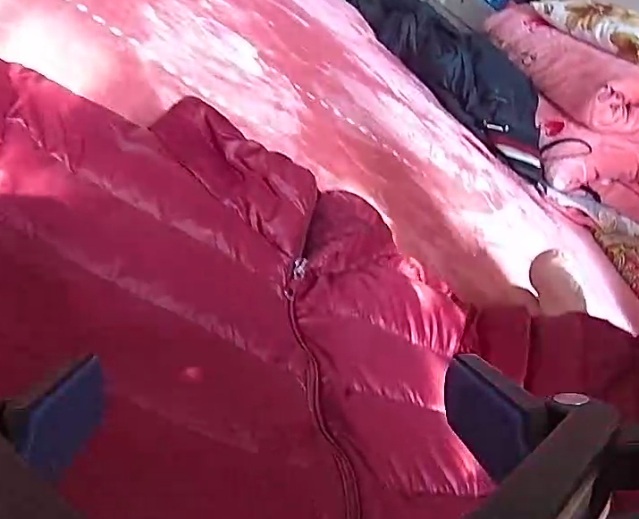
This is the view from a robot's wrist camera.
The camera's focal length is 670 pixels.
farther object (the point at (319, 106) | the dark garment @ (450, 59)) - the dark garment @ (450, 59)
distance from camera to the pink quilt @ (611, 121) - 46.2 in
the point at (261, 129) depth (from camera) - 18.3 in
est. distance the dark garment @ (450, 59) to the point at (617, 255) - 19.6 in
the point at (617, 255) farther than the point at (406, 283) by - 29.5 in
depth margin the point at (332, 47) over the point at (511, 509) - 29.6 in
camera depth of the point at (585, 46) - 51.4 in
